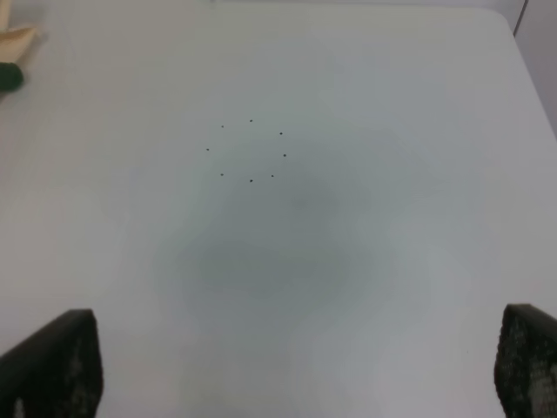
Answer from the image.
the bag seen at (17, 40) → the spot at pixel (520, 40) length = 62.6 cm
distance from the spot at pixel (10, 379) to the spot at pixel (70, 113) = 50.9 cm
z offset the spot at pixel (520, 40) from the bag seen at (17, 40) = 10.8 cm
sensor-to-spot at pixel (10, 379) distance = 8.9 cm
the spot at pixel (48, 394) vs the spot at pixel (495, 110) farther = The spot at pixel (495, 110)
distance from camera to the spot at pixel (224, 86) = 59.0 cm
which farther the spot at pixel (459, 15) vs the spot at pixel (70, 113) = The spot at pixel (459, 15)
